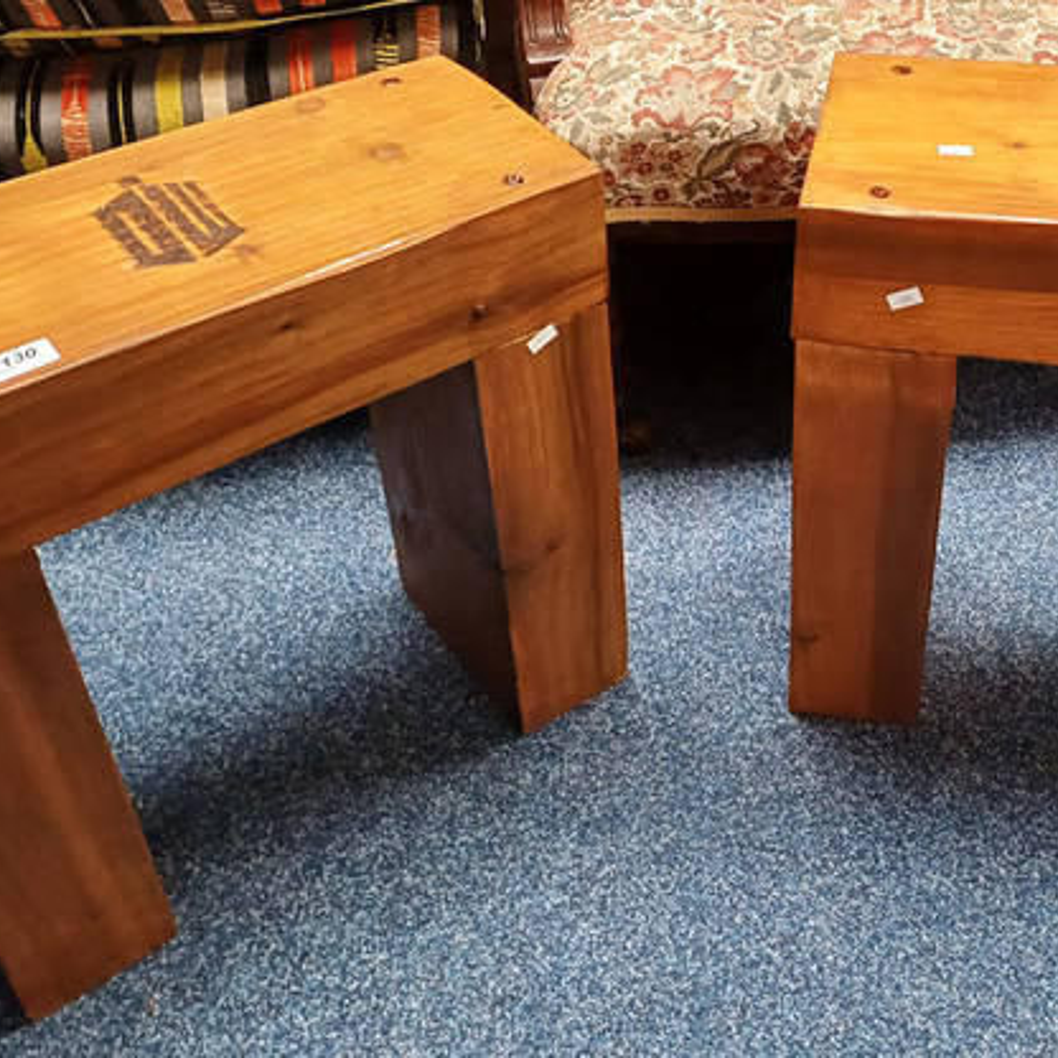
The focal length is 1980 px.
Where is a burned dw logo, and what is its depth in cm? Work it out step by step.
Location: (166, 222)
Edges: (92, 212), (242, 232)
Size in the image = √((242 − 92)² + (232 − 212)²) = 151 px
Actual size ≈ 8.1 cm
Depth = focal length × actual size / size in the image = 1980 × 8.1 / 151 = 106.2 cm
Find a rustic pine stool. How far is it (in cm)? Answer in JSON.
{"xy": [156, 395], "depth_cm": 99.4}
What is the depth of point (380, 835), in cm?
125.7
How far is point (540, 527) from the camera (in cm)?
122.3
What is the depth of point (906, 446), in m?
1.15
